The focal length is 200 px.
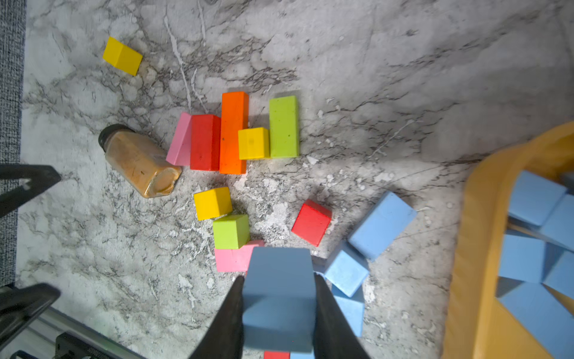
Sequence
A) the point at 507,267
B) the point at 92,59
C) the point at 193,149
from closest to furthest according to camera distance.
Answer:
the point at 507,267
the point at 193,149
the point at 92,59

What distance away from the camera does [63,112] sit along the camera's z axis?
1.174 ft

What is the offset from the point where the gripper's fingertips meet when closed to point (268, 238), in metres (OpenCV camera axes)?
(-0.014, 0.021, 0.143)

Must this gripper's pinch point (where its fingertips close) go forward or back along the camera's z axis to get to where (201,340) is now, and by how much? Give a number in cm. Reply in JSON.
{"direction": "back", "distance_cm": 3.3}

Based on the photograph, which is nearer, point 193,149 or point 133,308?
point 193,149

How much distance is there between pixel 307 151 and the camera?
22.4 cm

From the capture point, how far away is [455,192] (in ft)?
0.600

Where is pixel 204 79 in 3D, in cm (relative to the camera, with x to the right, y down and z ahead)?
(-9.9, -11.7, 26.6)

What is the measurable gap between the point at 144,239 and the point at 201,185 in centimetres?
12.7

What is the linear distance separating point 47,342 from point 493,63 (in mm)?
719

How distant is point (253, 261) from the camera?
0.095 metres

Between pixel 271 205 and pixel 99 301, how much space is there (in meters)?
0.342

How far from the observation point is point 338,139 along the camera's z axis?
0.214m

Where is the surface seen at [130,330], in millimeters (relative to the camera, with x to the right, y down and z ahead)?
(-229, 224, 307)

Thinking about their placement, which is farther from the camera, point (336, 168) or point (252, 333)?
point (336, 168)

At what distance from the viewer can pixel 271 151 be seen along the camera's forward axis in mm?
220

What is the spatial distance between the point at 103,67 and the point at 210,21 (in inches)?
8.18

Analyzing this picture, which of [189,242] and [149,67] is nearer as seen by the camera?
[189,242]

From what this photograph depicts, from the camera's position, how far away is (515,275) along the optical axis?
0.477 feet

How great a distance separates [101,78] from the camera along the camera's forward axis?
328 mm

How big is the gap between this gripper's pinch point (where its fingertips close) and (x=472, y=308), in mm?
140

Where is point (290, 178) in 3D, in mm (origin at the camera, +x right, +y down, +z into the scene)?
(12, 4, 230)

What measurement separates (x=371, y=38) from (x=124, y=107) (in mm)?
353

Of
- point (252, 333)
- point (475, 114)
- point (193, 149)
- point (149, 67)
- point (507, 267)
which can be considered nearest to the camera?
point (252, 333)

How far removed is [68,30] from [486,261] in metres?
0.624

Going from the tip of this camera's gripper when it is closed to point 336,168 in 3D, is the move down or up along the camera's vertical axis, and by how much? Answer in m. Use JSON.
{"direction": "up", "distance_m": 0.057}

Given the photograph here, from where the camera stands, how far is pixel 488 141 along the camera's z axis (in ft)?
0.575
